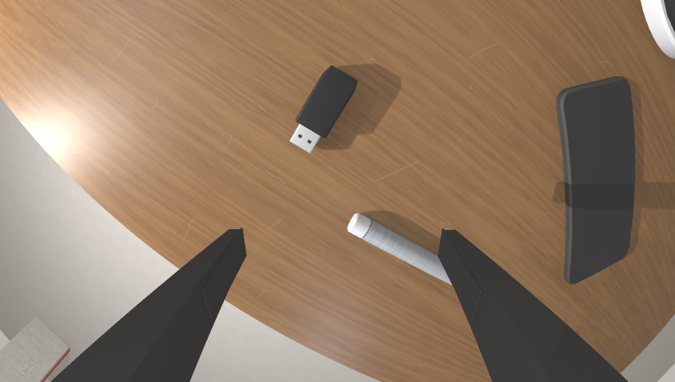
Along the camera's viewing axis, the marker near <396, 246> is 18 cm out.
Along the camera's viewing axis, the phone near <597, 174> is 16 cm out.
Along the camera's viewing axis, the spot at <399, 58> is 16 cm out.
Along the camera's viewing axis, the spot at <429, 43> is 15 cm out.
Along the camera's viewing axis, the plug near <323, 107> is 16 cm out.
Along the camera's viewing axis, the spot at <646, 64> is 14 cm out.
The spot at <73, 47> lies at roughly 16 cm from the camera.
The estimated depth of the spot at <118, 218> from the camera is 20 cm.
